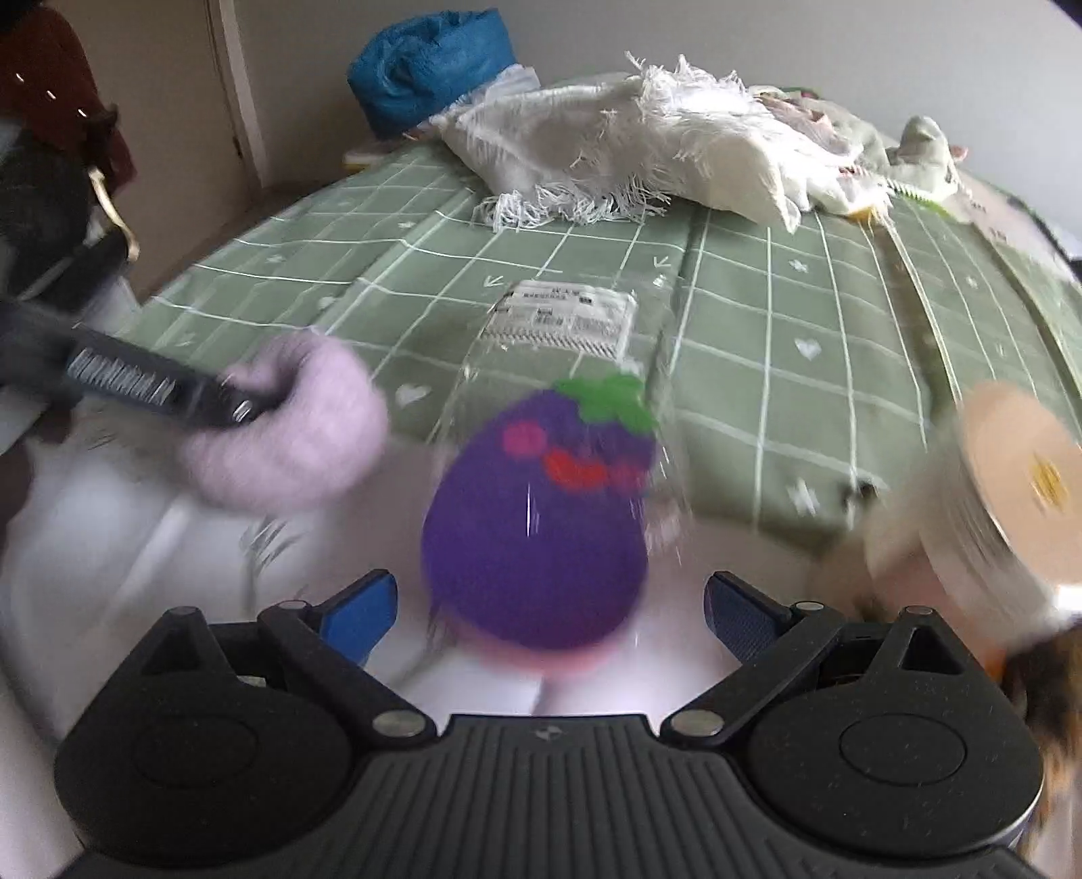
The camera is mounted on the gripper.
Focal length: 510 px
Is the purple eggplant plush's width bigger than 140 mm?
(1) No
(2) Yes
1
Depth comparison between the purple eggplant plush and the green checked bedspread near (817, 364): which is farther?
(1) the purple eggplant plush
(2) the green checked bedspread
2
